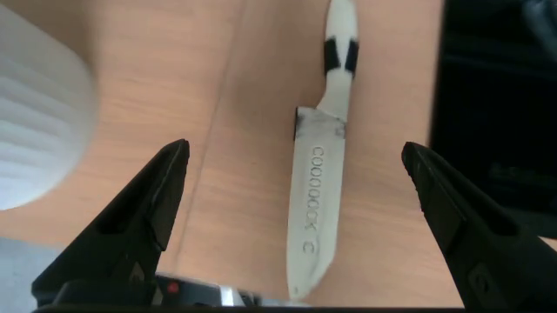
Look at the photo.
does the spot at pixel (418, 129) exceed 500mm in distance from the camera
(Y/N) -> N.
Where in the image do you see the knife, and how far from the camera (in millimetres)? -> (318, 200), 233mm
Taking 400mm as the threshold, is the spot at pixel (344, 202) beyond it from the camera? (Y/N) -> N.
